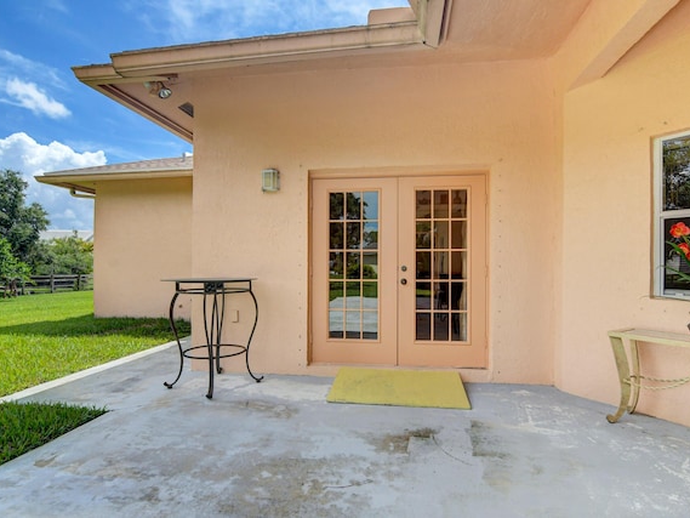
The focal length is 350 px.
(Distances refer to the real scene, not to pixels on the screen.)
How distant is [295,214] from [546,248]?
106 inches

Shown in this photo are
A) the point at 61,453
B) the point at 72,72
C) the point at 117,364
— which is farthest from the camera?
the point at 117,364

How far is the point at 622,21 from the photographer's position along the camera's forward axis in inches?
94.5

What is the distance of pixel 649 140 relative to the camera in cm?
287

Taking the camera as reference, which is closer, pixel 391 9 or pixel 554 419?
pixel 554 419

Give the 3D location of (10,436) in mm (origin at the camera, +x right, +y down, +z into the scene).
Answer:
(-2360, 1251, 2576)

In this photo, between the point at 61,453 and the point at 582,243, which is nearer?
the point at 61,453

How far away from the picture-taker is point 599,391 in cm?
318

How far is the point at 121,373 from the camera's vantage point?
4173 millimetres

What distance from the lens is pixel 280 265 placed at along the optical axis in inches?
159

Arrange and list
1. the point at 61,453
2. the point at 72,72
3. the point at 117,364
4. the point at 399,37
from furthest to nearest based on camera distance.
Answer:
1. the point at 117,364
2. the point at 72,72
3. the point at 399,37
4. the point at 61,453

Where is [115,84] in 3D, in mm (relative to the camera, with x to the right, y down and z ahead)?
(-2536, -1936, 4011)

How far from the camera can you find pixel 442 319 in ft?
12.9

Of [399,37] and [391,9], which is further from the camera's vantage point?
[391,9]

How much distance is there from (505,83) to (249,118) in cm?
279

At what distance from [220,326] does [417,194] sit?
2.64m

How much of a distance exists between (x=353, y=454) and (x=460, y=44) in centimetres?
359

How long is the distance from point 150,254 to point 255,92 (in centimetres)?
515

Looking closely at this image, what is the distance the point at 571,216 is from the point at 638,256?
0.64 metres

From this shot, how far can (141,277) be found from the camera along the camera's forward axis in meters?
7.81

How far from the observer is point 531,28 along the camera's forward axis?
3.06 meters

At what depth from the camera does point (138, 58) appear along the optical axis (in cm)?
360

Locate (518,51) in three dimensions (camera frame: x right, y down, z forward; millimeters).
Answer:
(1692, -2018, 3402)
